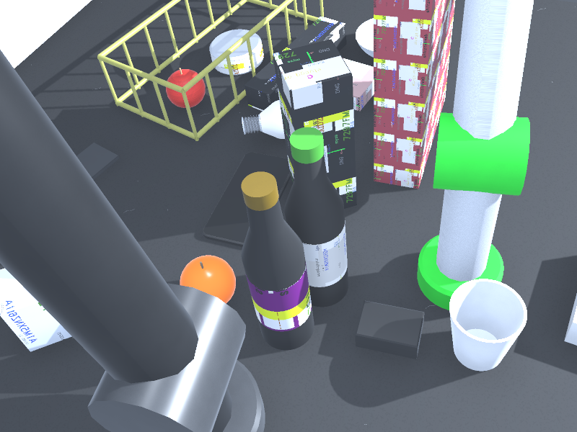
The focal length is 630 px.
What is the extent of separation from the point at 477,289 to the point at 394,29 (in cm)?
28.0

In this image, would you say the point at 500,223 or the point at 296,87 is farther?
the point at 500,223

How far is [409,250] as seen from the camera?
2.490 feet

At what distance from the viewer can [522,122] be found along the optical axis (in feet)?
1.797

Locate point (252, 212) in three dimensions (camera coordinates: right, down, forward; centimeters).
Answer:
(-3.1, -0.3, 54.3)

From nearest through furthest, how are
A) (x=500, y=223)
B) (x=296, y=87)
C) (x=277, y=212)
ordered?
(x=277, y=212), (x=296, y=87), (x=500, y=223)

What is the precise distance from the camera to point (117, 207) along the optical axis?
856 millimetres

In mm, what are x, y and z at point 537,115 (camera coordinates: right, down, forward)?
(349, -141, 889)

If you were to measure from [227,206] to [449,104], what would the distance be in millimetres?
362

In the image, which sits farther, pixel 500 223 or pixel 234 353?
pixel 500 223

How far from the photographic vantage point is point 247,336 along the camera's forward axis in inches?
27.76

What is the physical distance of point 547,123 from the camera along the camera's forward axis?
87.6cm

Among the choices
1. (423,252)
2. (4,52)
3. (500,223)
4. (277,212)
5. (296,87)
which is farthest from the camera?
(4,52)

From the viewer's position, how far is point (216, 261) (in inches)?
27.96

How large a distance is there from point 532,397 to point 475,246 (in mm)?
158

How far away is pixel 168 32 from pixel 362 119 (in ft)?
1.389

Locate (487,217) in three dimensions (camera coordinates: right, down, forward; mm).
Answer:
(190, 1, 605)

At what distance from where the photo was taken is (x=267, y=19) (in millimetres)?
951

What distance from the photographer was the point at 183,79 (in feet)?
3.086

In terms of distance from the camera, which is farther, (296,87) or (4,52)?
(4,52)

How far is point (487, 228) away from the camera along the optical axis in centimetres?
62.0

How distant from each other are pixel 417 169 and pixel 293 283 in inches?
10.88

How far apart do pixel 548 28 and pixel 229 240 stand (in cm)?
63.5
